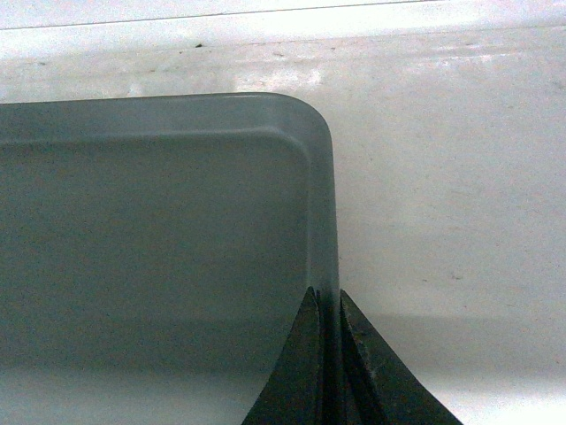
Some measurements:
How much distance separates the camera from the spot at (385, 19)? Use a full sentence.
The spot at (385, 19) has a depth from the camera of 220 millimetres.
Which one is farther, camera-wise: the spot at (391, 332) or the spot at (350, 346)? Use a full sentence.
Of the pair the spot at (391, 332) and the spot at (350, 346), the one farther out is the spot at (391, 332).
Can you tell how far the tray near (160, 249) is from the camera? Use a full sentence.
The camera sees the tray near (160, 249) at a depth of 127 millimetres.
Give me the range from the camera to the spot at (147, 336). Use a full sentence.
Looking through the camera, the spot at (147, 336) is about 108 millimetres away.
